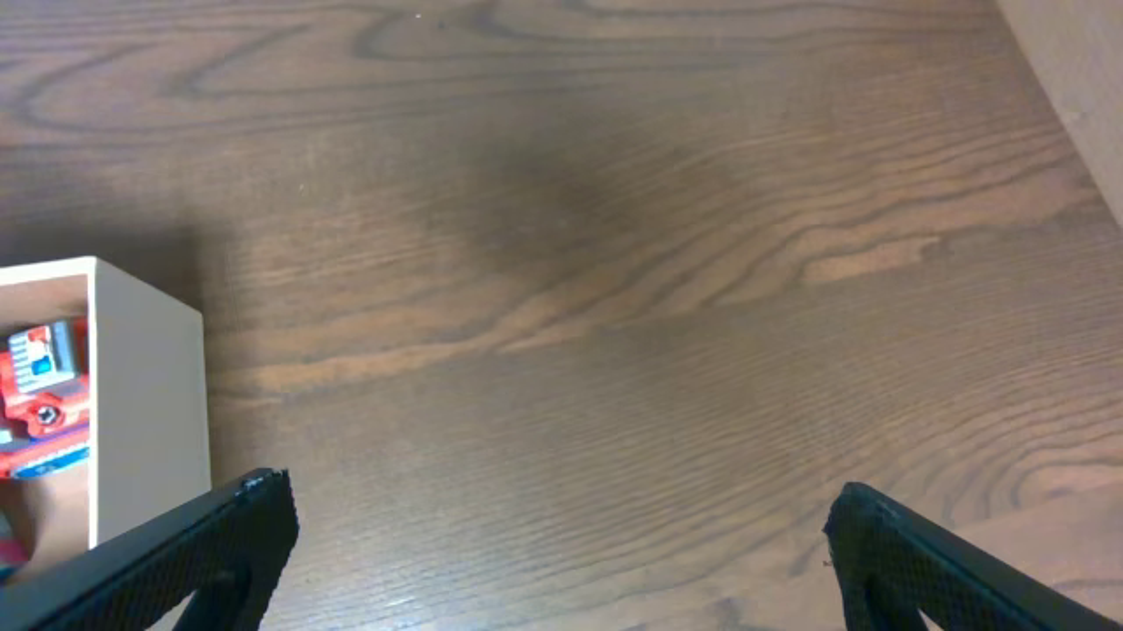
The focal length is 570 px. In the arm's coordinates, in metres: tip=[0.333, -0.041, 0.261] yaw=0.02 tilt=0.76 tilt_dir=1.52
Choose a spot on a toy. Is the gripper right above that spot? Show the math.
Toy: at (44, 375)
Spot straight below the gripper: (527, 511)
Gap right in the image ≈ -0.234 m
Gap up in the image ≈ 0.059 m
Image right, in the arm's axes = (cos(yaw), sin(yaw)) = (cos(0.02), sin(0.02)) = (1.000, 0.020)
Image up, in the arm's axes = (-sin(yaw), cos(yaw)) = (-0.020, 1.000)
Move = gap right · image right + gap up · image up = -0.234 · (1.000, 0.020) + 0.059 · (-0.020, 1.000) = (-0.235, 0.054) m
Goal = tip + move = (0.333, -0.041) + (-0.235, 0.054) = (0.098, 0.013) m
Distance to move = √((-0.235)² + 0.054²) = 0.241 m
Lined up (within 0.02 m)? 0.241 ≥ 0.02, so no
